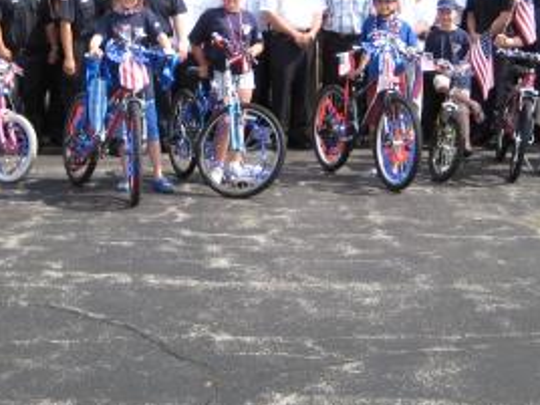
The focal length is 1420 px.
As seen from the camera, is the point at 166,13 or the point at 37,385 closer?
the point at 37,385

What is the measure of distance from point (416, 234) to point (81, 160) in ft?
9.29

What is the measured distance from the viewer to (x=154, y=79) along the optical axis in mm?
11190

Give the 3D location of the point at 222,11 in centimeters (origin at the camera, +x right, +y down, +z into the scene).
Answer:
(-37, -150, 1102)

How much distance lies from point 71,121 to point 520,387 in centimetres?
546

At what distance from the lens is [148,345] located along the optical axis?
654 centimetres

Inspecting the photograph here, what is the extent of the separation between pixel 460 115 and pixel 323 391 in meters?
5.56

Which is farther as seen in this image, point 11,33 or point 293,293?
point 11,33

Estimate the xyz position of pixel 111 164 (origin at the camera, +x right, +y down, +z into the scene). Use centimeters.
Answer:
(-136, -33, 1222)

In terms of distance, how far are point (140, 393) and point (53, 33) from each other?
7.04 m

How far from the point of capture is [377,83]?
36.5 ft

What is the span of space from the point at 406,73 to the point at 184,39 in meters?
1.80

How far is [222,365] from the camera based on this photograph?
623cm

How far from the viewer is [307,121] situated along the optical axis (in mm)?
12806

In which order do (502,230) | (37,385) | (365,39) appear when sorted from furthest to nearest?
(365,39) → (502,230) → (37,385)

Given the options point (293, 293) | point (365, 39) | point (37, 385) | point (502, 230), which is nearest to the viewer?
point (37, 385)

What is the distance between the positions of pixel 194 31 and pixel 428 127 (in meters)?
2.90

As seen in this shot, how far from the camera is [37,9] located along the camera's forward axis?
1252 centimetres

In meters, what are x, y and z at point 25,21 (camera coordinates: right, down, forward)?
(-2.17, -1.60, 12.48)

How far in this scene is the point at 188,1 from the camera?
12319 millimetres

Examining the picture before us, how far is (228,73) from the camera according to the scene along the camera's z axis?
10.5 metres

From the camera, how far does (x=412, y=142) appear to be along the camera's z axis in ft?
35.0

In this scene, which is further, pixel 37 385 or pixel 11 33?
pixel 11 33
